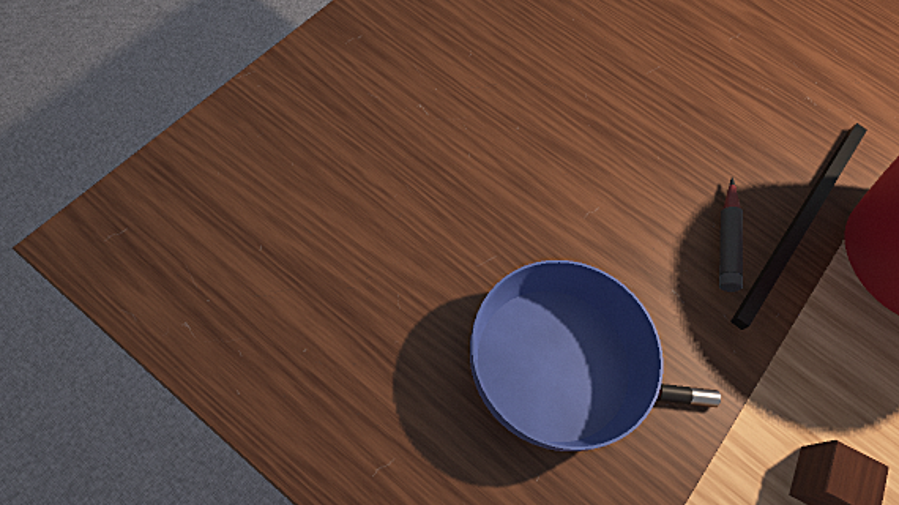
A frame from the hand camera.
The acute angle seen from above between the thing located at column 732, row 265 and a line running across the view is 79°.
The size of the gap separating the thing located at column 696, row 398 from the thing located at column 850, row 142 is 2.7 inches.
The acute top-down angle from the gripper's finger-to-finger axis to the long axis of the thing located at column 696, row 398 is 6°.
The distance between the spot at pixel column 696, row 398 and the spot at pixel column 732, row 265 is 5.1 inches.
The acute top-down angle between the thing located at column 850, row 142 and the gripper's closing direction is 51°.
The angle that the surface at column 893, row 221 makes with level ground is 80°.
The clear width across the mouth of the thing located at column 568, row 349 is 5.7 inches.
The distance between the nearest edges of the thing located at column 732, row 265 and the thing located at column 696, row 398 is 3.8 inches.
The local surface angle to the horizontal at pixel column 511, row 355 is 0°.
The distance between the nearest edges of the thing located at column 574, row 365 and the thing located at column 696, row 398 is 0.7 inches.
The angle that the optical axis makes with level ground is 64°.
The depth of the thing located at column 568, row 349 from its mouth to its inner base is 1.6 inches.
